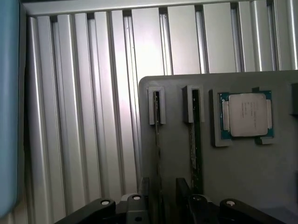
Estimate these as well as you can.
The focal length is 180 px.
What's the camera's distance to the surface at (139, 40)?
=> approx. 20.0 centimetres
What distance is the grey holder plate at (223, 173) from the camera at?
=> approx. 19.1 centimetres
Taking depth into account, what's the distance between the processor chip at (246, 113) and the grey holder plate at (223, 173)?
=> approx. 6.5 centimetres
How far is the surface at (286, 193) from where the picture was taken?
=> approx. 19.2 centimetres
Could you estimate how far the processor chip at (246, 113) is from the camera?
=> approx. 17.8 centimetres
Estimate how far from the lens the ribbed aluminium table at (84, 117) is.
=> approx. 19.9 centimetres
